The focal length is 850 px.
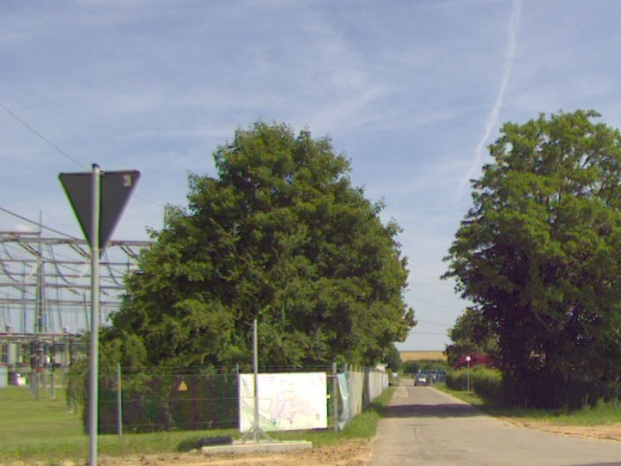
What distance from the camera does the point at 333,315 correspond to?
35.7 metres

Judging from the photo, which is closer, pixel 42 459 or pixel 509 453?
pixel 509 453

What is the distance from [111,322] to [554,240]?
1878 cm

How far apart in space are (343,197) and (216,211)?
18.9 ft

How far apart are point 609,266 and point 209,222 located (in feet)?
57.6

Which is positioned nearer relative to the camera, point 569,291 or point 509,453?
point 509,453

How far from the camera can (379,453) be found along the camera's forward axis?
16925 millimetres

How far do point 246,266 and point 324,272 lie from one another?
3186 millimetres

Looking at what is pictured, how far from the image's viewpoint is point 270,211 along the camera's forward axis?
3726cm

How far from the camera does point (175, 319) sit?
116 ft

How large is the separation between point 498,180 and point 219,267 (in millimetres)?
13526

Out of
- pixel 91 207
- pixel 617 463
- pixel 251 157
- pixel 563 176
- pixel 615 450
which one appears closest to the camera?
pixel 91 207

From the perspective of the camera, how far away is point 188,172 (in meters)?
41.1

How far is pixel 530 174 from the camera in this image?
35615mm

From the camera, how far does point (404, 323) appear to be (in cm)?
7691

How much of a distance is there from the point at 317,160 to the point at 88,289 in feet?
103

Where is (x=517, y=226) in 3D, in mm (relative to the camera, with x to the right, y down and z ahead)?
(8761, -359, 35395)

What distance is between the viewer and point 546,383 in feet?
130

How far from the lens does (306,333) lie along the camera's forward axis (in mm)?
34480

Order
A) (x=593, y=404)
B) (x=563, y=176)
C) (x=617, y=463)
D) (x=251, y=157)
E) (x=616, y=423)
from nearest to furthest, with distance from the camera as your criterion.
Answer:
(x=617, y=463) < (x=616, y=423) < (x=593, y=404) < (x=251, y=157) < (x=563, y=176)

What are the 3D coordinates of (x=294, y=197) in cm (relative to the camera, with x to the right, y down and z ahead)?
(-59, -144, 3725)

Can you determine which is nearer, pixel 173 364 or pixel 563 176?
pixel 173 364

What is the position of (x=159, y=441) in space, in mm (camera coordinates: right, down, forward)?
(-3552, 4752, 20561)
